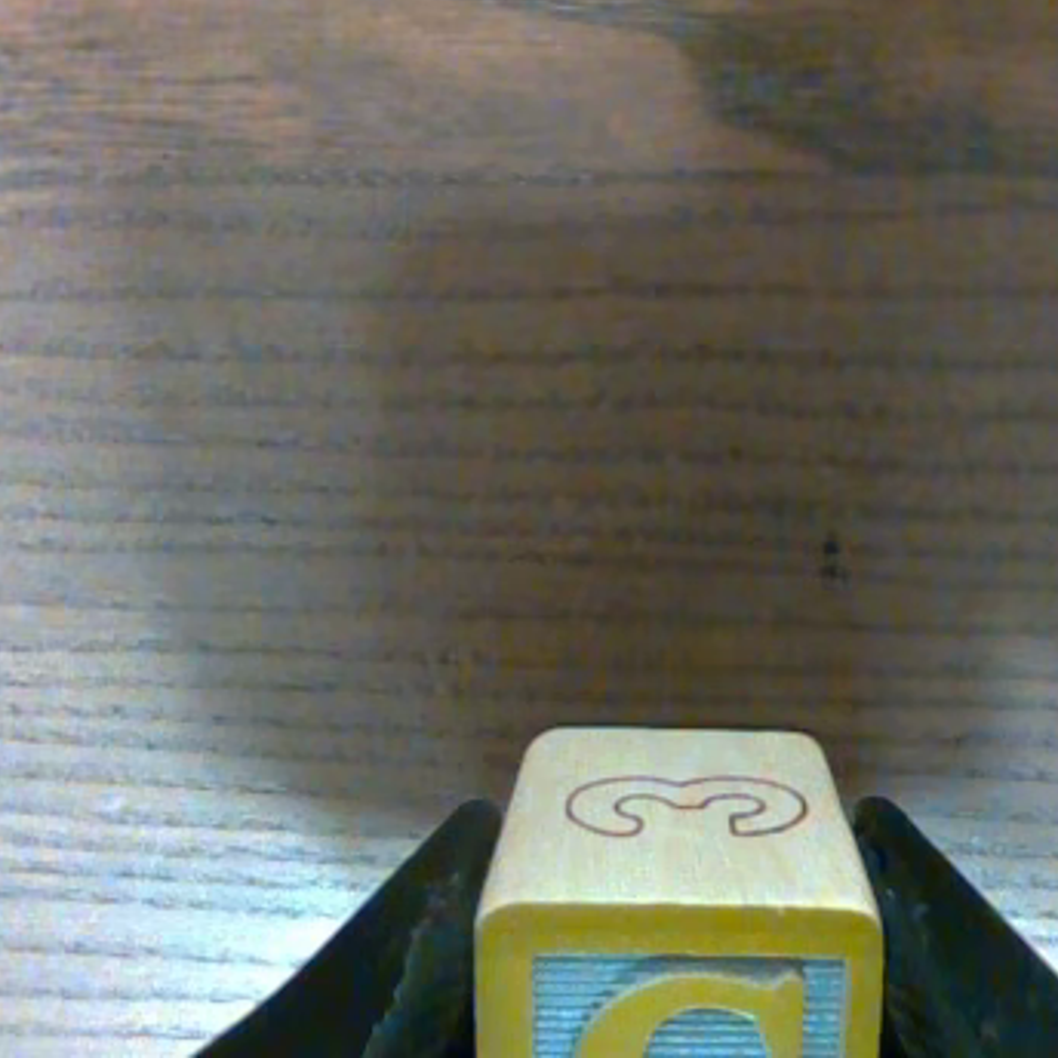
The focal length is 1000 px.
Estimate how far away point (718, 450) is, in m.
0.095
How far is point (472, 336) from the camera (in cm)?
9.3
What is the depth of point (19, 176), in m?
0.090
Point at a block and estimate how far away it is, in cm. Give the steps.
Position in the image: (678, 921)
Edges: (484, 893), (871, 893)
Apparent size = 871 - 484 = 387 px
True size ≈ 2.8 cm
Depth = focal length · true size / apparent size = 1000 · 2.8 / 387 = 7.2 cm
